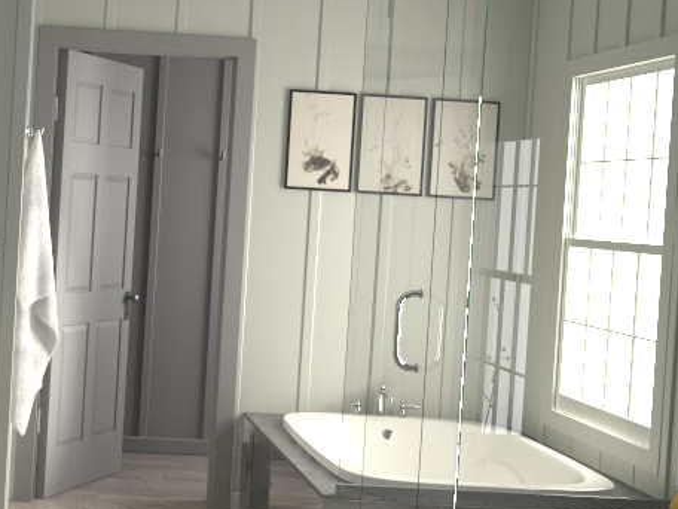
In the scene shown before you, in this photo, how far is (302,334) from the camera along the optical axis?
6.22m

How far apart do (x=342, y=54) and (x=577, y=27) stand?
9.49 ft

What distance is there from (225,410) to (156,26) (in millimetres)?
1806

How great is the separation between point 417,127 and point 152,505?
9.65ft

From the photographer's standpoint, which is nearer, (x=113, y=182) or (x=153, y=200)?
(x=113, y=182)

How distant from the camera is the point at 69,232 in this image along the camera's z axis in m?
6.09

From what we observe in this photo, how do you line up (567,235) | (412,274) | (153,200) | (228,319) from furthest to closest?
(153,200)
(228,319)
(412,274)
(567,235)

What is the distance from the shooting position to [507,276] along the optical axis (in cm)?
338

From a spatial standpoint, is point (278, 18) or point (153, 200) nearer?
point (278, 18)

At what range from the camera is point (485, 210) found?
336 centimetres

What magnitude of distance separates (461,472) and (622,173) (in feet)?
2.76

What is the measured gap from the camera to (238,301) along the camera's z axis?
20.1 feet

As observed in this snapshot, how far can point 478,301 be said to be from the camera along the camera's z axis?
133 inches

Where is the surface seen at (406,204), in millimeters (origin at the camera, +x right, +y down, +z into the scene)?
(191, -146, 3929)

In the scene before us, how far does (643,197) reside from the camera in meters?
3.45

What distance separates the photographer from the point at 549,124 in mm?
3390

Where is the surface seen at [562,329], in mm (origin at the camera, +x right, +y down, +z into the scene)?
(542, 185, 3421)

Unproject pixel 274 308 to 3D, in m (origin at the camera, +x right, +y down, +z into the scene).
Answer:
(-0.30, 0.25, 6.19)

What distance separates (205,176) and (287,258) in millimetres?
1386

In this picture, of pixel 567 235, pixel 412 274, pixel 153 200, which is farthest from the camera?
pixel 153 200

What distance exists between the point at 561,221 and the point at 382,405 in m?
0.95

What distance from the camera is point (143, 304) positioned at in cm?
735

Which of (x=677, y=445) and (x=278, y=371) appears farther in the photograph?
(x=278, y=371)
